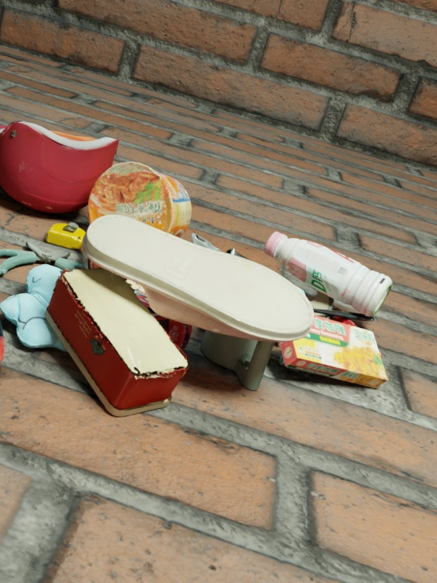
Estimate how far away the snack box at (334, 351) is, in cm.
95.7
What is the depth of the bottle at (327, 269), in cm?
115.1
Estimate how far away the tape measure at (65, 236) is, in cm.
116.1
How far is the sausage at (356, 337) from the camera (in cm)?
110.5
